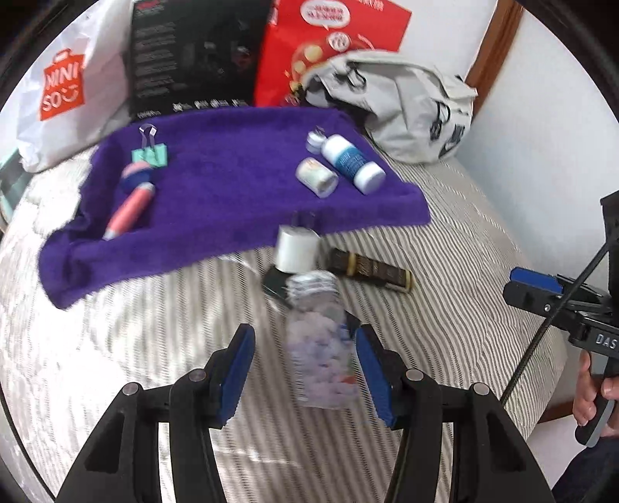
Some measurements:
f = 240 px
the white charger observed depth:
17 centimeters
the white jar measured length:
4 centimeters
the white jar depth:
22 centimeters
